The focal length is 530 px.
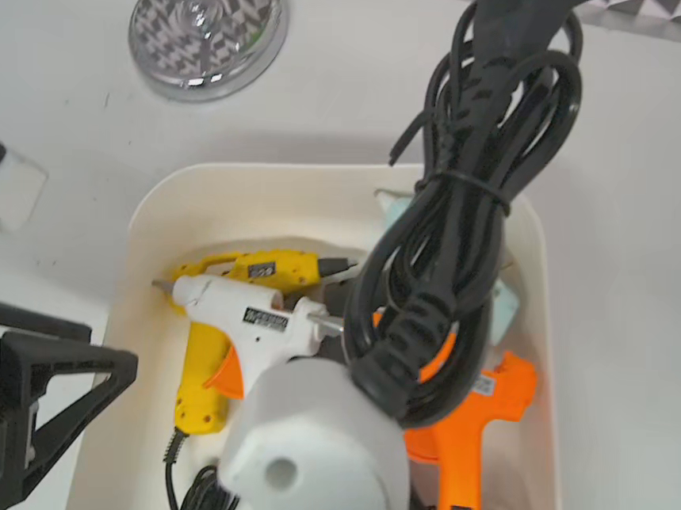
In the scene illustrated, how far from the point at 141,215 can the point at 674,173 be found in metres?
0.385

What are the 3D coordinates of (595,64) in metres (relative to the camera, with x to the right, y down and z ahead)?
(0.205, -0.147, 0.455)

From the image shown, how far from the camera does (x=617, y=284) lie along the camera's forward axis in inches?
15.36

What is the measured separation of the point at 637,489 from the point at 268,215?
11.01 inches

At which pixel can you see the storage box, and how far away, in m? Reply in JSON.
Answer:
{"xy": [81, 477], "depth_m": 0.300}

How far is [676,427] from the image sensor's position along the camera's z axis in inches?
14.07

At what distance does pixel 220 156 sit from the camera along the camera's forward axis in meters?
0.433

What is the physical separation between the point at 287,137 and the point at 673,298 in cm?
29.3

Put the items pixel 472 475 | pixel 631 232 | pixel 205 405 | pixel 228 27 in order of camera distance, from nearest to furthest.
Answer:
pixel 472 475
pixel 205 405
pixel 631 232
pixel 228 27

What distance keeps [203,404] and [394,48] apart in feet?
1.047

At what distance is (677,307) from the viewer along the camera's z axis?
0.383 m

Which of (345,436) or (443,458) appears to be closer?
(345,436)

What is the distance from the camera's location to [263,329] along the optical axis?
1.049 feet

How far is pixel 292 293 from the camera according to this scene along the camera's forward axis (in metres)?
0.369

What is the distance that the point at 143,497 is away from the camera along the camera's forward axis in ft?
1.133

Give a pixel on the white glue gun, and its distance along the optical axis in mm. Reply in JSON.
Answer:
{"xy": [311, 444], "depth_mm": 73}

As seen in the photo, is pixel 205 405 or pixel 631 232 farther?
pixel 631 232

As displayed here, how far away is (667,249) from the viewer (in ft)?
1.306

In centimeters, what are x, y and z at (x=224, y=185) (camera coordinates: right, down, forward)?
(-8.3, -4.6, 36.7)
